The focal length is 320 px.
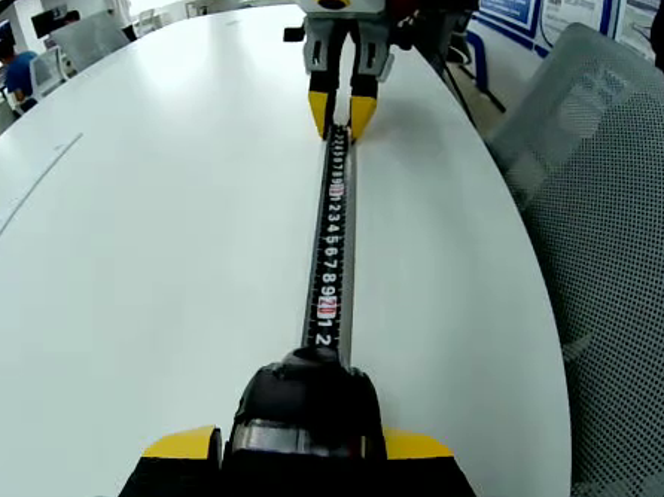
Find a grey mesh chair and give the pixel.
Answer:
[657,274]

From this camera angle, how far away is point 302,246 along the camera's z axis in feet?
0.72

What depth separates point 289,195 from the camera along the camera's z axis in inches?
9.98

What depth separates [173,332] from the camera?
0.577ft

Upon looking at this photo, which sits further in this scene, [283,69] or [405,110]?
[283,69]

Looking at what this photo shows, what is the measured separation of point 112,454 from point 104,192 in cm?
26.4

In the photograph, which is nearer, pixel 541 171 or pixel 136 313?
pixel 136 313

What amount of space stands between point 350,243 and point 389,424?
12.2 centimetres

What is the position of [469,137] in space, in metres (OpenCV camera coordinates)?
(0.158, -0.129, 0.323)

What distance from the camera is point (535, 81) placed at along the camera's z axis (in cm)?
25.4

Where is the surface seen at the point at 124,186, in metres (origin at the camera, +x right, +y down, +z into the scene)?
(-0.215, -0.070, 0.276)

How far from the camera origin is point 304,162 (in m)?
0.28

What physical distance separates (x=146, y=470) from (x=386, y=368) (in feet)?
0.44

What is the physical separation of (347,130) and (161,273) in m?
0.22

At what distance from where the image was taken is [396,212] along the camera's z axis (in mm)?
241

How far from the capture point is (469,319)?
0.18m

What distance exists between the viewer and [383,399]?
0.502 feet
